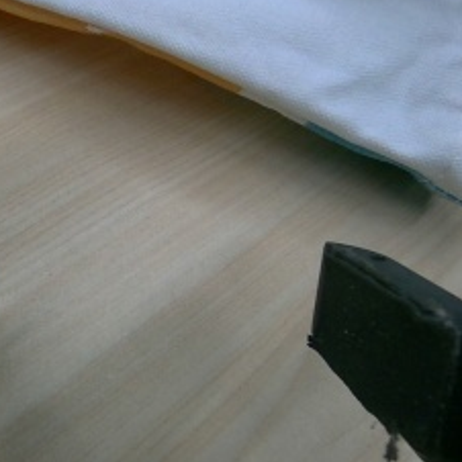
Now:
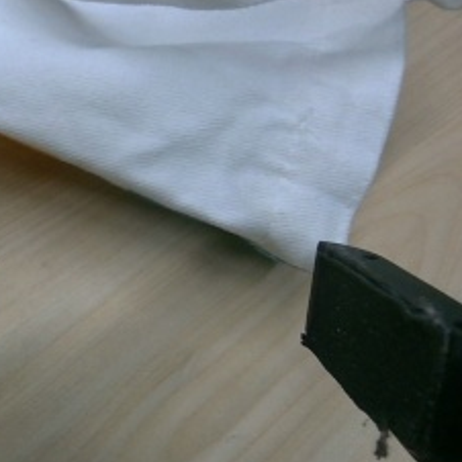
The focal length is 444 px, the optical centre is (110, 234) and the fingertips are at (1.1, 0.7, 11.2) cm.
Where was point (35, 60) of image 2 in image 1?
out of view
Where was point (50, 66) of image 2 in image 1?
[243, 2]
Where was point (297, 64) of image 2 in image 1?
out of view
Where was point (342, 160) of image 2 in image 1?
out of view
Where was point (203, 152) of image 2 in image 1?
[385, 88]
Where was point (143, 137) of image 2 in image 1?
[332, 71]
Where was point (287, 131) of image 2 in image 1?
out of view
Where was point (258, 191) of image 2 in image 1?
[441, 126]
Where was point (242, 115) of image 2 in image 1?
[425, 54]
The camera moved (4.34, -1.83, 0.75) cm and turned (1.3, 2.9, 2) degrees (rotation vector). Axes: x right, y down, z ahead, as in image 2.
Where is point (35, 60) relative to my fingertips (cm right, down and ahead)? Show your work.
Same point in image 1: out of view, so can't triangulate
Depth ~ 12.2 cm
Right of the camera = (x - centre x) * depth / focal length = (35 - 110) * 12.2 / 444 = -2.1 cm
Down from the camera = (y - centre y) * depth / focal length = (60 - 234) * 12.2 / 444 = -4.8 cm
Offset = (right, down, depth) - fingertips = (-2.1, -4.8, 12.2) - (1.1, 0.7, 11.2) = (-3.2, -5.5, 1.0) cm
Between the fingers? no
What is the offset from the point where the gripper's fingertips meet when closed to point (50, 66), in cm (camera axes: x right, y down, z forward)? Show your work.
Same point in image 1: (243, 2)
Lens distortion: small
Corrected for the turn = (243, 2) rotated by (-1.3, -2.9, -2) degrees = (210, 14)
Shift in x = 210 - 50 = 160 px
Pixels from centre = 210 - 110 = 100 px
Depth = (focal length * move right - pixels from centre * move ahead) / shift = (444 * 4.34 - 100 * 0.75) / 160 = (1926.96 - 75) / 160 = 1851.96 / 160 = 11.6 cm
Right of the camera = (x - centre x) * depth / focal length = (50 - 110) * 11.6 / 444 = -1.6 cm
Down from the camera = (y - centre y) * depth / focal length = (66 - 234) * 11.6 / 444 = -4.4 cm
Offset = (right, down, depth) - fingertips = (-1.6, -4.4, 11.6) - (1.1, 0.7, 11.2) = (-2.7, -5.1, 0.4) cm
Between the fingers? no
